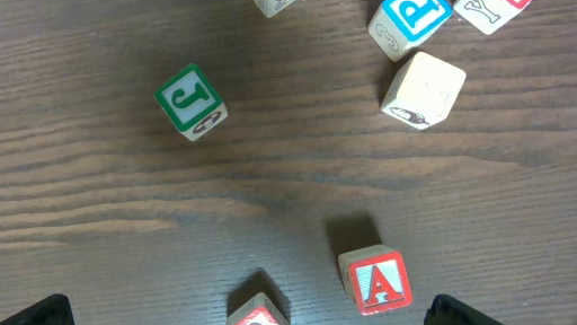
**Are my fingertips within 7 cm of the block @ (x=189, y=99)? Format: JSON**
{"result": false}

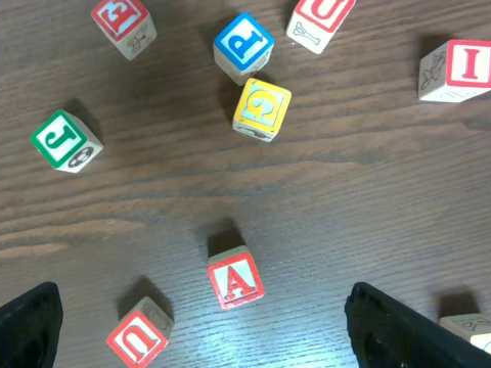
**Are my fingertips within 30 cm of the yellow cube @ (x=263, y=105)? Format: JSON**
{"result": true}

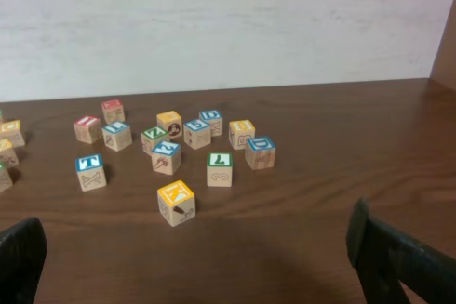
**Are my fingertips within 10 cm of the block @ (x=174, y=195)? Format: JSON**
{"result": false}

